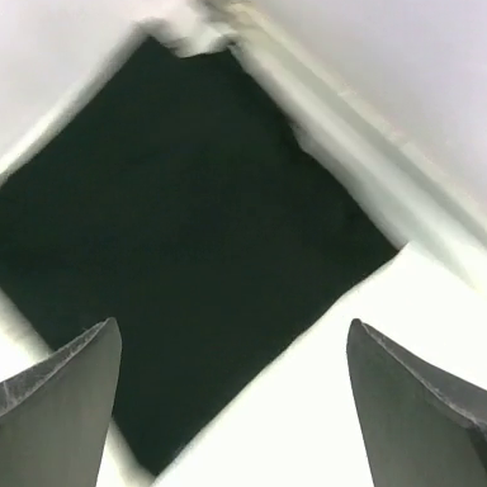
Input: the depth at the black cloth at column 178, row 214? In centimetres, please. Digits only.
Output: 39
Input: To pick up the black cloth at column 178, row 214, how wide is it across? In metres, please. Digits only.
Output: 0.26
